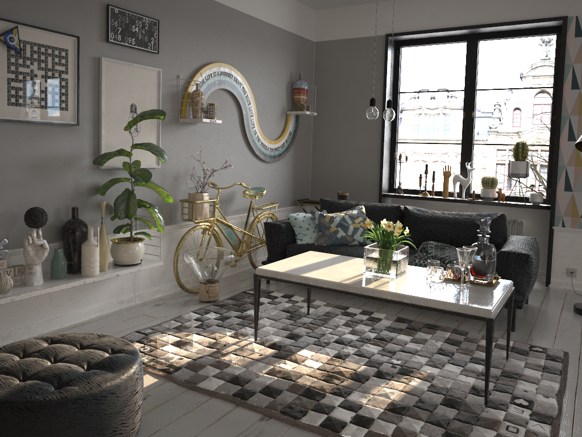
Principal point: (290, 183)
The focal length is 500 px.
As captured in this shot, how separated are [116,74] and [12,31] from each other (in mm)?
793

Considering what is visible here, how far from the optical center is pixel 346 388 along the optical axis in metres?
2.67

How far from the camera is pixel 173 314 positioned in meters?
3.82

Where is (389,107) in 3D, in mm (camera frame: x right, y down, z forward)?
(612, -479, 3139)

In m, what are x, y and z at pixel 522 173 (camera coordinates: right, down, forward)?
(2.32, -0.11, 5.04)

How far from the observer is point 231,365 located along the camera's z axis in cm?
290

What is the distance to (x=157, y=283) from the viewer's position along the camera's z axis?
13.9ft

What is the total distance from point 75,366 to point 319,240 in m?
2.78

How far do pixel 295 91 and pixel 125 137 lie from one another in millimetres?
2458

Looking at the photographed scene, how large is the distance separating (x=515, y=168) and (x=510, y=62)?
32.0m

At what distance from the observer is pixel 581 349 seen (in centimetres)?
337

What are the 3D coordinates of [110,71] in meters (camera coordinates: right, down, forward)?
(-1.32, -0.82, 3.68)

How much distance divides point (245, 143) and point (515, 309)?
9.56ft

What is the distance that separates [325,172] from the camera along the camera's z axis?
6265mm

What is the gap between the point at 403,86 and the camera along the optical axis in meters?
37.4

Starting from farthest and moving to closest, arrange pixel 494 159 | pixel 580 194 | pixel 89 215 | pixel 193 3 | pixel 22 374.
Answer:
pixel 494 159 > pixel 580 194 > pixel 193 3 > pixel 89 215 > pixel 22 374

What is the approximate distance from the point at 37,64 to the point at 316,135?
366cm

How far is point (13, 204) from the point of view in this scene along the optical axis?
10.3 feet

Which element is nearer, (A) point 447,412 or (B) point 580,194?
(A) point 447,412

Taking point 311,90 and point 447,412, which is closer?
point 447,412

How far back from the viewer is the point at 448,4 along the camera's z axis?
5.40 m

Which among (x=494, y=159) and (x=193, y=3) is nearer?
(x=193, y=3)

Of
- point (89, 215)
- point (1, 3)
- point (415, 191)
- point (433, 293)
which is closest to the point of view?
point (433, 293)
